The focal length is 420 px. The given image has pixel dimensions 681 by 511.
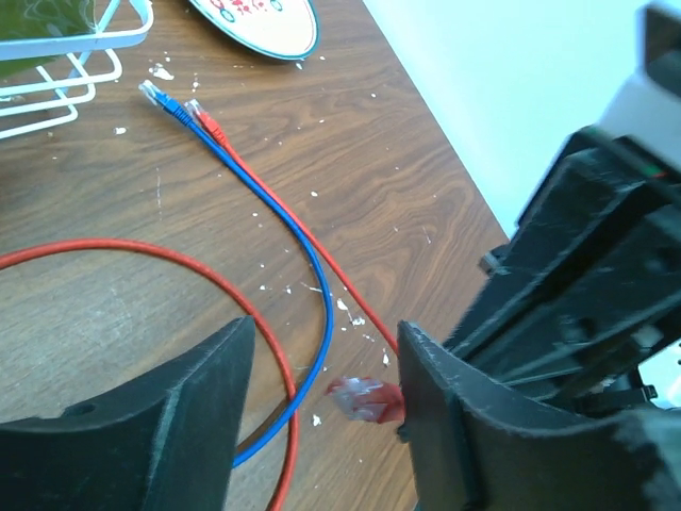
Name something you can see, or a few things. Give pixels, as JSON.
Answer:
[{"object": "blue cable", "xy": [328, 308]}]

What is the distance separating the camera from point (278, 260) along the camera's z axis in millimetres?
362

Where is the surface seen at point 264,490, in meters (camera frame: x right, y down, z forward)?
(-0.057, 0.158, 0.281)

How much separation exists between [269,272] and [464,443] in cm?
29.7

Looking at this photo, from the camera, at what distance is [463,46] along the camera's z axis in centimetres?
69.0

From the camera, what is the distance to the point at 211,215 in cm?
33.5

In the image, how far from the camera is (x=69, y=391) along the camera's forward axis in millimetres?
230

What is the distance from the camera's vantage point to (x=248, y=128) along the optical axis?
1.307ft

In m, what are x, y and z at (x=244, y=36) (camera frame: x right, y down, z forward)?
(-0.105, -0.227, 0.420)

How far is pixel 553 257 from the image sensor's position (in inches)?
5.68

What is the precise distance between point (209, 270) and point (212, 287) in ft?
0.04

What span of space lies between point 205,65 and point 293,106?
10.0cm

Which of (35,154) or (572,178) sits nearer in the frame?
(572,178)

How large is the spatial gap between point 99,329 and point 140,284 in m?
0.04

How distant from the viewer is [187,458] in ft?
0.28

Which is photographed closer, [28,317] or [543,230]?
[543,230]

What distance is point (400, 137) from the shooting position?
0.59 metres

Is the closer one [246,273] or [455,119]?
[246,273]
